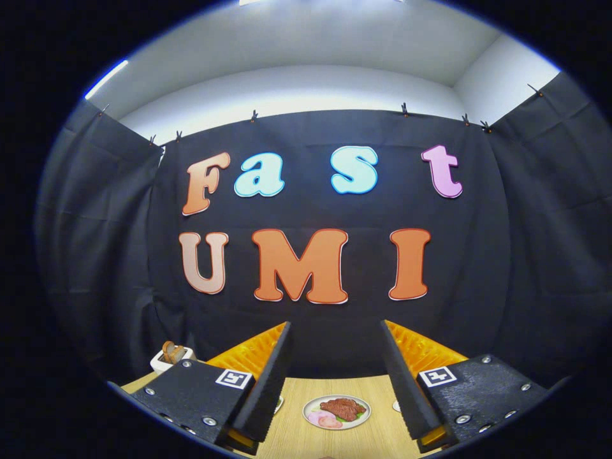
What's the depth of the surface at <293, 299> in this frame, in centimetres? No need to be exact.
75 cm
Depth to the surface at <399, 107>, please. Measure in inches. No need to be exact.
36 in
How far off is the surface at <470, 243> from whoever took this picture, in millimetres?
644 mm
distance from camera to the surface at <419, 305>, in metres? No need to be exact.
0.66 m
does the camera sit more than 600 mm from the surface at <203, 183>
yes
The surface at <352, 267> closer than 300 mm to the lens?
no
